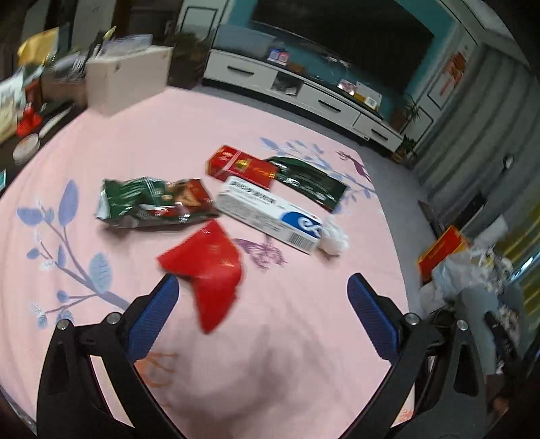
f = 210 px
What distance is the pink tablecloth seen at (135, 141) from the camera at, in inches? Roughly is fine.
11 in
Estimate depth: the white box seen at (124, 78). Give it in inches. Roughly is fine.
10 in
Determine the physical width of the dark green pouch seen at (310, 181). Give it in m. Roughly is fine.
0.05 m
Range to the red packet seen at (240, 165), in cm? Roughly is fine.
28 cm
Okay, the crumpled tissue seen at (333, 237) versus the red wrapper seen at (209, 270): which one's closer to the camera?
the red wrapper
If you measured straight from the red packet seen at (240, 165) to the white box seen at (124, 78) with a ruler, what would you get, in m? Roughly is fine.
0.30 m
